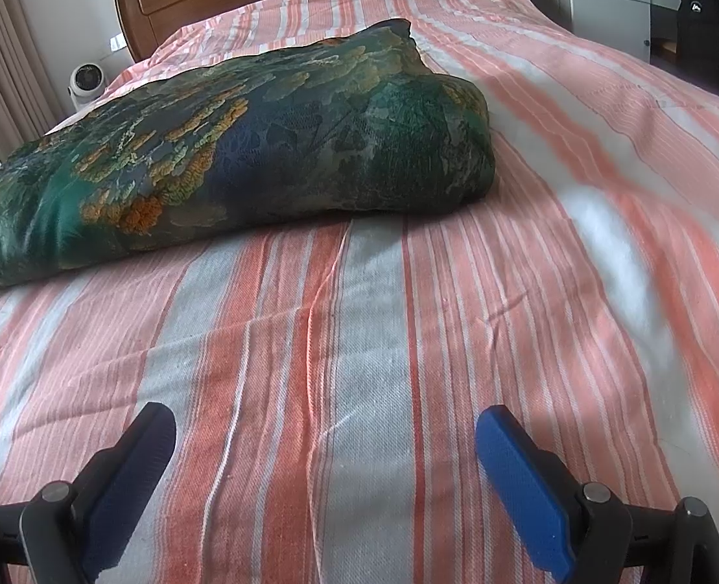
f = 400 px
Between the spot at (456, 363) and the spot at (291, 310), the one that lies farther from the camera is the spot at (291, 310).
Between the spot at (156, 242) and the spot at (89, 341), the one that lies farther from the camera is the spot at (156, 242).
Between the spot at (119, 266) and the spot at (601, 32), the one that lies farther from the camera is the spot at (601, 32).
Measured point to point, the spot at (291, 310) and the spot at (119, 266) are 12.3 cm apart.
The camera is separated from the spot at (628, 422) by 9.6 cm.
